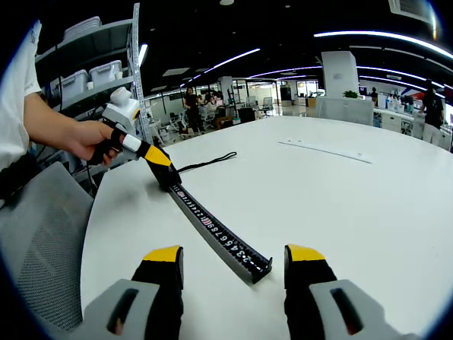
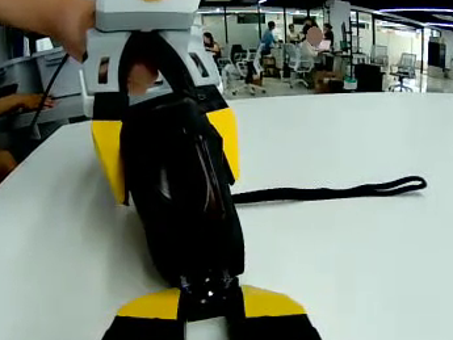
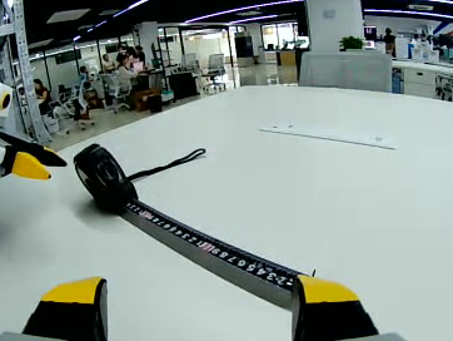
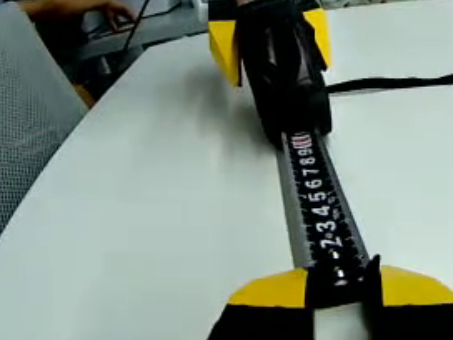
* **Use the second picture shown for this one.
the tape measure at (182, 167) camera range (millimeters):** 123
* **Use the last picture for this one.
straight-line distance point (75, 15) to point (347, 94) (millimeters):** 1243
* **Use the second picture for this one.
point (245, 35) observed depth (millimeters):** 5276
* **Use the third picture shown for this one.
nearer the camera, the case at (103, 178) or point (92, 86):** case at (103, 178)
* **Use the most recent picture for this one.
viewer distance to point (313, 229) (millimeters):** 137
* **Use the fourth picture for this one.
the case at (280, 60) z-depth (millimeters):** 195
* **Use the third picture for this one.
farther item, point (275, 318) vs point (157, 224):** point (157, 224)
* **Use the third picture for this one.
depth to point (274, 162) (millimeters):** 428
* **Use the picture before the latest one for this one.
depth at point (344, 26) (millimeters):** 4168
